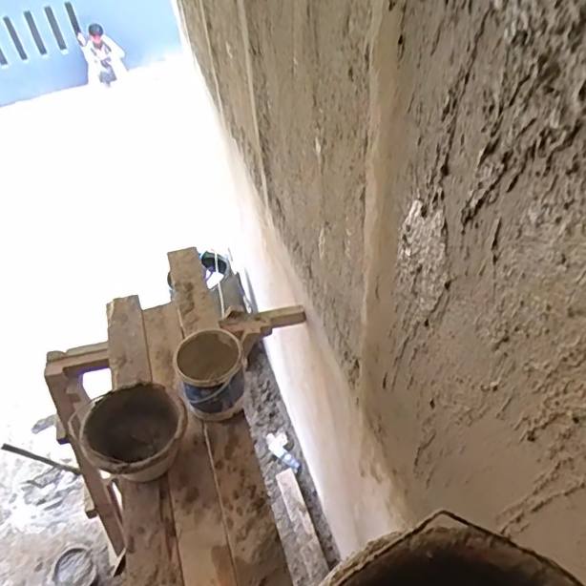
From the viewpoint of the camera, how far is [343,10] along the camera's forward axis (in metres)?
0.86

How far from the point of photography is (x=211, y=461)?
1.44 metres

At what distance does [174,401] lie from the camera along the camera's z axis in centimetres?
144.6

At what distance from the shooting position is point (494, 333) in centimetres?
64.1

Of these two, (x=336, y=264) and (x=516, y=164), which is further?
(x=336, y=264)

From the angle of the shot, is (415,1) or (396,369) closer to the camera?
(415,1)

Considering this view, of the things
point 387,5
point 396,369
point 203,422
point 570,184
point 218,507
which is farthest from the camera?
point 203,422

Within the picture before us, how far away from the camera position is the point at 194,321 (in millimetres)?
1820

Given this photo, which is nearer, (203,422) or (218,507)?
(218,507)

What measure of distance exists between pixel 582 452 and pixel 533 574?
203 millimetres

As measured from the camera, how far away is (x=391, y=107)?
74.6 centimetres

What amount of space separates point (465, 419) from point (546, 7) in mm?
564

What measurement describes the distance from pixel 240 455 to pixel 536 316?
1052 millimetres

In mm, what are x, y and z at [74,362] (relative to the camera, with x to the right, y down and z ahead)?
(-701, 223, 1747)

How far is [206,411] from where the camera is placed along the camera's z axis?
148.6 centimetres

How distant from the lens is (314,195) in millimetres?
1368

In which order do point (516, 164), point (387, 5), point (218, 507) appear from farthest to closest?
point (218, 507) > point (387, 5) > point (516, 164)

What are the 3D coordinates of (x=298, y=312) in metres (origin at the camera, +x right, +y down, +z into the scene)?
(0.019, 0.069, 1.923)

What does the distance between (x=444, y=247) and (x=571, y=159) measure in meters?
0.27

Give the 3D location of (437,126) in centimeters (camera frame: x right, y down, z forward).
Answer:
(17.1, -19.6, 64.1)

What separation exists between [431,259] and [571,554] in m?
0.39

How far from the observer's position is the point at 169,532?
1.32 meters

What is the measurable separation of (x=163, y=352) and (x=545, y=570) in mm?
1486
